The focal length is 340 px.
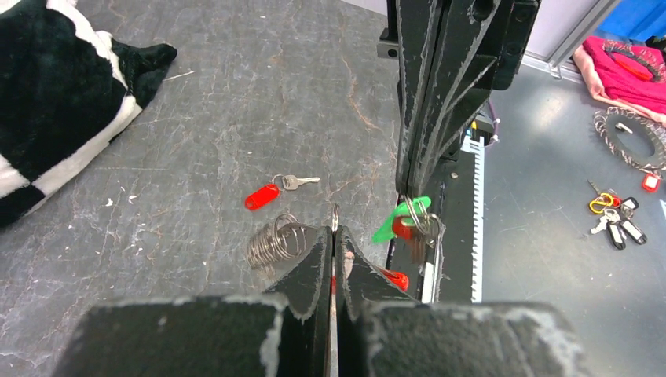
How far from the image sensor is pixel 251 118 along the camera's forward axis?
52.0 cm

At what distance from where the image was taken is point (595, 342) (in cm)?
43.5

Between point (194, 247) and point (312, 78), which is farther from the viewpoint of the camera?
point (312, 78)

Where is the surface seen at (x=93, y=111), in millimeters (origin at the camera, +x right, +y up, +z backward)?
(-278, 89, -382)

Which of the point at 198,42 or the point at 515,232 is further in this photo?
the point at 198,42

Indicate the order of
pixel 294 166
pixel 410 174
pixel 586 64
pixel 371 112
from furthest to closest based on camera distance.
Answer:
pixel 586 64 → pixel 371 112 → pixel 294 166 → pixel 410 174

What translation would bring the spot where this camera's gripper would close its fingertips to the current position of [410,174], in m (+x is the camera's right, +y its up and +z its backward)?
(0.034, 0.025, -0.002)

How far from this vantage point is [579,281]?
1.567 feet

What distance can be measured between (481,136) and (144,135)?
0.54 metres

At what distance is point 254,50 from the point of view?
60.3 cm

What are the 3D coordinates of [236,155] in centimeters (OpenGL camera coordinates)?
(-14.5, 4.8, -47.9)

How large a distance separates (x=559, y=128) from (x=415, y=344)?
76.5cm

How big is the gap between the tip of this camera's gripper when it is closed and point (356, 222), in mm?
315

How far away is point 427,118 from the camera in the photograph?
144mm

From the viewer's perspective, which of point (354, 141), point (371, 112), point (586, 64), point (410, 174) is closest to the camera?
point (410, 174)

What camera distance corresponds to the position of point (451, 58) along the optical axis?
0.14 m

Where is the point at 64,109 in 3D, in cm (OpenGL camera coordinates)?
(-28.5, 8.4, -35.0)

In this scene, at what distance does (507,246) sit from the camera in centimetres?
48.6

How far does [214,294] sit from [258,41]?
457 millimetres

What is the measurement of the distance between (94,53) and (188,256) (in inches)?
10.20

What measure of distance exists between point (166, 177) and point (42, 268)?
15.8 centimetres

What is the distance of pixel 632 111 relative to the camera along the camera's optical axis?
0.72 meters

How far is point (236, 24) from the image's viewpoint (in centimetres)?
63.1

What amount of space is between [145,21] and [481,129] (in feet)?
2.04

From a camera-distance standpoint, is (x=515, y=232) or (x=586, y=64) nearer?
(x=515, y=232)

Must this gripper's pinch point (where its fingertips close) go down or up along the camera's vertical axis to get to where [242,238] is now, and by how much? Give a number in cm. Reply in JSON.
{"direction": "down", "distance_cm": 4.2}

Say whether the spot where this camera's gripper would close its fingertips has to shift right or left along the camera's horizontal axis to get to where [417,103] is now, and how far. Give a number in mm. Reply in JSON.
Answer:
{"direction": "right", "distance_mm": 36}
